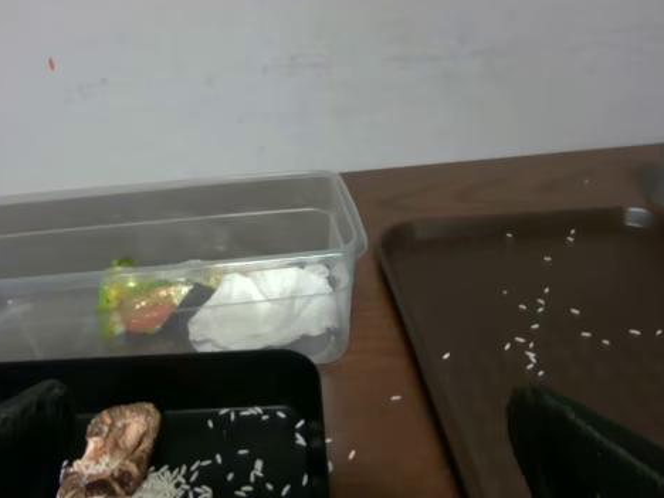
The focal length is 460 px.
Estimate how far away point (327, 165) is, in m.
0.618
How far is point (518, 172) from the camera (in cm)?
59.3
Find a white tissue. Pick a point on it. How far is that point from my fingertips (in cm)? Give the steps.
Where the fingertips would meet: pixel (289, 406), depth ≈ 9.5 cm
White tissue: pixel (270, 307), depth ≈ 29.2 cm
Ahead = object depth − fingertip depth = 29.2 − 9.5 = 19.7 cm
Right of the fingertips ≈ -1.4 cm
Down from the fingertips ≈ 0.7 cm
Straight-line distance = √(ahead² + right² + down²) = √(19.7² + (-1.4)² + 0.7²) = 19.8 cm
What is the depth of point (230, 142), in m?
0.590
